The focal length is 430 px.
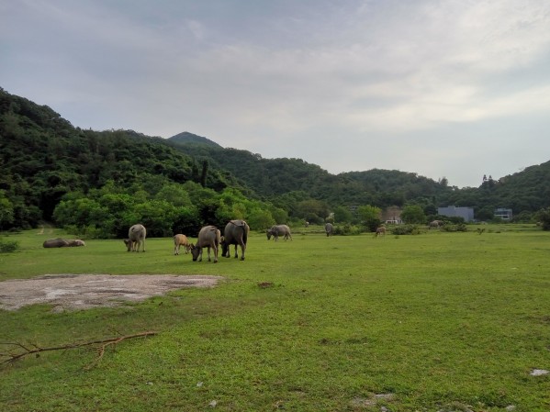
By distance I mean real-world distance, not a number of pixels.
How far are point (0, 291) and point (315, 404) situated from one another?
36.9 ft

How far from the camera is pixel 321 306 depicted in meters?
9.54

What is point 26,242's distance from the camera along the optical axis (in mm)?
36930

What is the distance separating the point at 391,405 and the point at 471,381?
1.29 meters

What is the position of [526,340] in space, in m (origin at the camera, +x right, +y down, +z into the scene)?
(4.06, 2.18, 6.87)

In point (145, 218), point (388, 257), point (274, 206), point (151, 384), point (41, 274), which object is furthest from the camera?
point (274, 206)

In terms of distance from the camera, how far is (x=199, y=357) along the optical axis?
21.6ft

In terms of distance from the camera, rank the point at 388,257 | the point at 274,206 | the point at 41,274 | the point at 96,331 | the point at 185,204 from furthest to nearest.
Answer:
1. the point at 274,206
2. the point at 185,204
3. the point at 388,257
4. the point at 41,274
5. the point at 96,331

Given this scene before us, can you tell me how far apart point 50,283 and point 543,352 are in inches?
530

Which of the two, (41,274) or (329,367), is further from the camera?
(41,274)

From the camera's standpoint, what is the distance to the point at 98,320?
8.86m

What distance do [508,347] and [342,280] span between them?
6682 millimetres

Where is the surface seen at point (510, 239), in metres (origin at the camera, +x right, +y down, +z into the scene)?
(18.10, 2.55, 32.79)

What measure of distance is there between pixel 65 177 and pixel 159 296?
237 feet

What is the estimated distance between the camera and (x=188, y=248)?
1013 inches

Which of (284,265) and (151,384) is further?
(284,265)

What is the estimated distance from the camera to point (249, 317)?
870cm

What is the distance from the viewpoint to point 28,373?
6.28 metres

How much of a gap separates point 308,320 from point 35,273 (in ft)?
41.0

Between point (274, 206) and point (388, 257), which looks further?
point (274, 206)

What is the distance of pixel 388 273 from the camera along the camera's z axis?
14.3 metres

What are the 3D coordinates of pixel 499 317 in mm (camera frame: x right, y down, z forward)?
(4322, 2163, 8213)

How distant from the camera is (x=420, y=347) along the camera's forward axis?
6735mm
